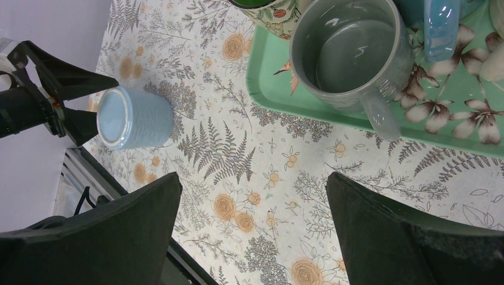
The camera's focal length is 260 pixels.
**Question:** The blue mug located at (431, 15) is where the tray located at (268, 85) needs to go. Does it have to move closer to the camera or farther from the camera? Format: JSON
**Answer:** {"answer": "closer"}

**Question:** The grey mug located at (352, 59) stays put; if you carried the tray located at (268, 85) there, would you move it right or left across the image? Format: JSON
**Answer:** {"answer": "right"}

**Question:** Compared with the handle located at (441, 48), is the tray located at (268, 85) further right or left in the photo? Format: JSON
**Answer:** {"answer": "left"}

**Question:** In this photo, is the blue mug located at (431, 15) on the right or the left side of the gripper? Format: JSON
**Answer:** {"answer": "right"}

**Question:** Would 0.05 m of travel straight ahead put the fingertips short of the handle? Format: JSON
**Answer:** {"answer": true}

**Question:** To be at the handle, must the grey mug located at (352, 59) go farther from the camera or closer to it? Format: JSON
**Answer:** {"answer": "closer"}

